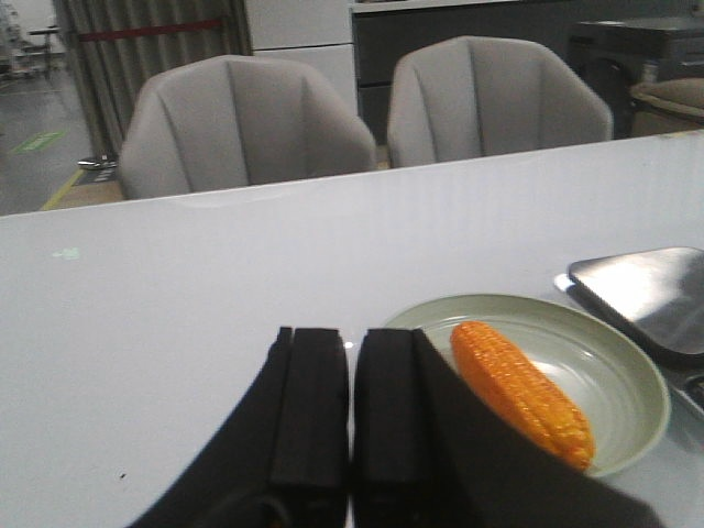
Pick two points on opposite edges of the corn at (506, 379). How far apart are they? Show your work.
Actual span ≈ 12.7 cm
Endpoints: (454, 328), (590, 463)
Span in the image = sqrt((590 - 454)^2 + (463 - 328)^2) = 192 px
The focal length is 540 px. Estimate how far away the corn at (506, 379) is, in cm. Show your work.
Depth = focal length * actual span / span in the image = 540 * 12.7 / 192 = 35.7 cm
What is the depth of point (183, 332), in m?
0.491
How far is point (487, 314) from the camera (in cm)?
45.9
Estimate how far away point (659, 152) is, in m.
0.896
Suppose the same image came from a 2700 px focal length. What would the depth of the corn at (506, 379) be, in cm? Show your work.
Depth = focal length * actual span / span in the image = 2700 * 12.7 / 192 = 178.6 cm
